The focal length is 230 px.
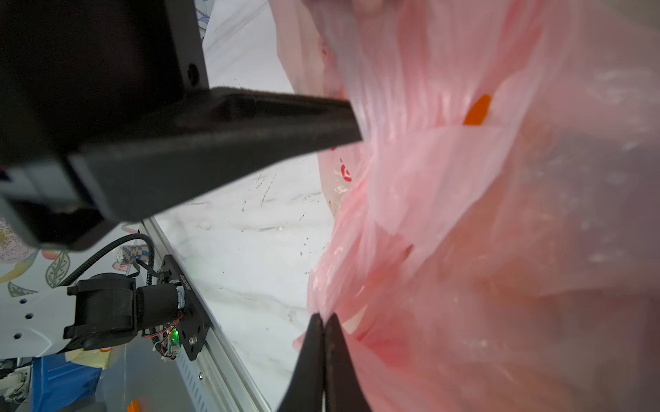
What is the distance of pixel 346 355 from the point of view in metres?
0.07

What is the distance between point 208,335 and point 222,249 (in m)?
0.12

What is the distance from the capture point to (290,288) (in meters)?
0.27

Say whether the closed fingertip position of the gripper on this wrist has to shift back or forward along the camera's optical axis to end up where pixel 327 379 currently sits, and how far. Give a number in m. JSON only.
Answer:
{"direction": "back", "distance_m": 0.030}

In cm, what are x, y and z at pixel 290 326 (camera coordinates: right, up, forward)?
(-3.4, -13.9, 26.0)

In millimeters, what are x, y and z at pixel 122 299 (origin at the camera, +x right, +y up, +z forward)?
(-285, -142, 332)

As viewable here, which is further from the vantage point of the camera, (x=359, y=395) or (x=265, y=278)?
(x=265, y=278)

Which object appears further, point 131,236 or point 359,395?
point 131,236

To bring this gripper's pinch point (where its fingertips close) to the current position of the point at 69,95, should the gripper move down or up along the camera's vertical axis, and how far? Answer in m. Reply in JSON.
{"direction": "up", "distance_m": 0.070}

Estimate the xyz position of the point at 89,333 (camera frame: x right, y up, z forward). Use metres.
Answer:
(-0.289, -0.162, 0.287)

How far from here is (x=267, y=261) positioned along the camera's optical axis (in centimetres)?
29.7

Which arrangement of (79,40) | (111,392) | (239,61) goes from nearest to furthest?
(79,40) → (239,61) → (111,392)

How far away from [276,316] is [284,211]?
118mm

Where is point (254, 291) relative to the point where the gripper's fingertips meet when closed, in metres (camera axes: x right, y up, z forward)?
(-0.087, -0.069, 0.211)

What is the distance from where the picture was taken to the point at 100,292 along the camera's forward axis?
1.037ft

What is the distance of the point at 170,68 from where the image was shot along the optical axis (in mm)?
78

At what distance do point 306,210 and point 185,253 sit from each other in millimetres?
304

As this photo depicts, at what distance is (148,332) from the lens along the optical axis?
368 millimetres

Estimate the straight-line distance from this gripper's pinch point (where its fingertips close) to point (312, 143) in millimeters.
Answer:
72

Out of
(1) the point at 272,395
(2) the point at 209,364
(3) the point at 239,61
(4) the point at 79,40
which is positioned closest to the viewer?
(4) the point at 79,40

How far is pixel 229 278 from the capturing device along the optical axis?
342 mm

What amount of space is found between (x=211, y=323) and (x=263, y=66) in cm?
38.4

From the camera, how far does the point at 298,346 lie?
23.6 centimetres

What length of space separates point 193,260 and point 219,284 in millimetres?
93

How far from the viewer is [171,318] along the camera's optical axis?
1.252 feet

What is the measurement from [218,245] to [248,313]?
0.387 feet

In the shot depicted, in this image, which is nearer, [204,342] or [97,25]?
[97,25]
